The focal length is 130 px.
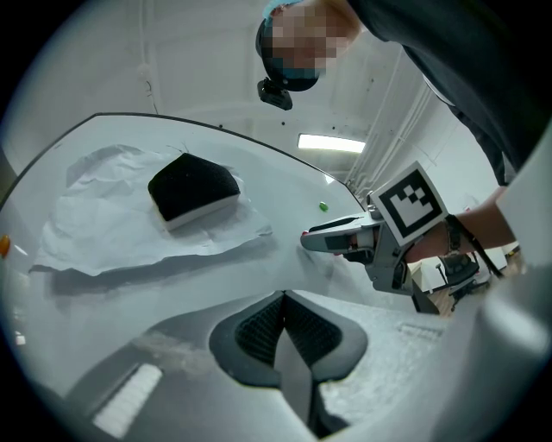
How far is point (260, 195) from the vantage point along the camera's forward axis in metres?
0.247

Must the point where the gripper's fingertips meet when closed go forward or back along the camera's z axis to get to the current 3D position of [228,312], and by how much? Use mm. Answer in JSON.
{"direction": "back", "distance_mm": 45}

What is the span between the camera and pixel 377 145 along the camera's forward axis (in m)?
2.306

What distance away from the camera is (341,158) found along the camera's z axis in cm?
276.3

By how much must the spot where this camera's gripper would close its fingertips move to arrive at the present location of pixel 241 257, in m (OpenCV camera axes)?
(-0.053, -0.011, 0.044)

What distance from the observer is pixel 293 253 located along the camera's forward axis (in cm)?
20.1

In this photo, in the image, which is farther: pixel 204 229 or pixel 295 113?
pixel 295 113

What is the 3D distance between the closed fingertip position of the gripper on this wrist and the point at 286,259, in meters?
0.076

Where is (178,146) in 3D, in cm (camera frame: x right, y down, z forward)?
(-21.1, -16.3, 21.3)

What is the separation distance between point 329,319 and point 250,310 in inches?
1.81

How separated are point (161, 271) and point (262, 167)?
0.997 ft

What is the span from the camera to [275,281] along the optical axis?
0.156 metres

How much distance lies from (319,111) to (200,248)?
114.02 inches

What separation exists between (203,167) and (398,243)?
0.244 metres

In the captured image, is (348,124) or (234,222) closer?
(234,222)

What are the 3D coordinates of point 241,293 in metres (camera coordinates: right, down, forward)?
(-0.041, 0.076, 0.128)

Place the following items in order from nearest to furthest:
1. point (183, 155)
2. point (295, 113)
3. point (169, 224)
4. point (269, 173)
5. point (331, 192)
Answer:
point (169, 224) → point (183, 155) → point (269, 173) → point (331, 192) → point (295, 113)

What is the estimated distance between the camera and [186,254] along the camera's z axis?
0.365ft

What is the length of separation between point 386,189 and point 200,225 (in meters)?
0.215

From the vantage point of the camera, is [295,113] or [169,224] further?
[295,113]

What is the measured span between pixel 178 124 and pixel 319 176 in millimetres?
549

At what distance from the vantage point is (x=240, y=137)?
0.385m

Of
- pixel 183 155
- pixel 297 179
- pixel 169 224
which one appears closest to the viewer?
pixel 169 224

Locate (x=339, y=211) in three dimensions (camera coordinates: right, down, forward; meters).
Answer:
(0.206, -0.041, 0.417)

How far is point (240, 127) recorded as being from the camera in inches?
76.25

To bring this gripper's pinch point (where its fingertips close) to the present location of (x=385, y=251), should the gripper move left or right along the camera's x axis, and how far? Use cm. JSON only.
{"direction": "right", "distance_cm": 11.8}

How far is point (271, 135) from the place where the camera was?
85.83 inches
